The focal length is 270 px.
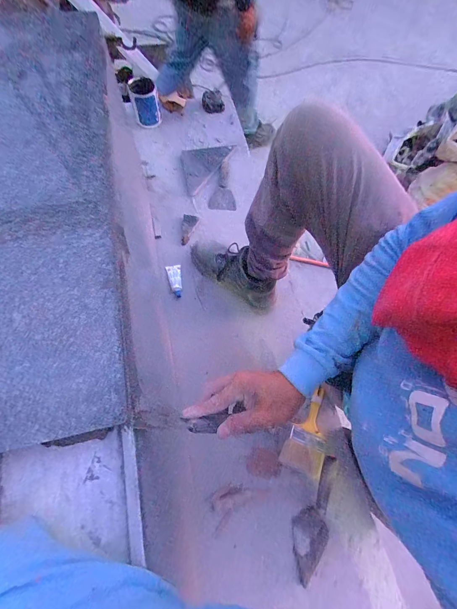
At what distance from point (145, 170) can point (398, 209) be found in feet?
2.891

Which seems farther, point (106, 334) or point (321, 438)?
point (321, 438)

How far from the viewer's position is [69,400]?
30.0 cm

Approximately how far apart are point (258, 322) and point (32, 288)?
0.626 m

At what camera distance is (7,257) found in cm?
35.6

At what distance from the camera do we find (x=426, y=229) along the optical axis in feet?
1.001

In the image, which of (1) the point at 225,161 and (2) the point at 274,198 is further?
(1) the point at 225,161

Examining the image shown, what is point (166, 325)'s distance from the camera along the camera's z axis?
2.608ft

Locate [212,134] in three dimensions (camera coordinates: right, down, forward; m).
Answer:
(-0.072, -0.761, 1.222)

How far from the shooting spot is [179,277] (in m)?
0.869

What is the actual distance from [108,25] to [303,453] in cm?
285.9

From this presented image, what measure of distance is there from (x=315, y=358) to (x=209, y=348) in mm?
509

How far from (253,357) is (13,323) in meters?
0.633

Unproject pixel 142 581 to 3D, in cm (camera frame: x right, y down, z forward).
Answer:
(-7.6, 24.4, 24.1)

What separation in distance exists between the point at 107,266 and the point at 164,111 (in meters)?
1.096

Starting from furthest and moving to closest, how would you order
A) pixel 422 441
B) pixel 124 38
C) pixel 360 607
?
pixel 124 38
pixel 360 607
pixel 422 441

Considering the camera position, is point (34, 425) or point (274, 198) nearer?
point (34, 425)

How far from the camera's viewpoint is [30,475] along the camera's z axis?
313 millimetres

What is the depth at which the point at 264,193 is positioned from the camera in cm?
53.0

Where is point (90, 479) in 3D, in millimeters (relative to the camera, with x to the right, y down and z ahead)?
(-161, 203, 317)

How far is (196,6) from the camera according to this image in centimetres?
97.6

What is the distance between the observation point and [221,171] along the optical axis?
105.3 centimetres

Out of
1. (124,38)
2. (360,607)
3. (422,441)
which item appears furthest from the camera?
(124,38)
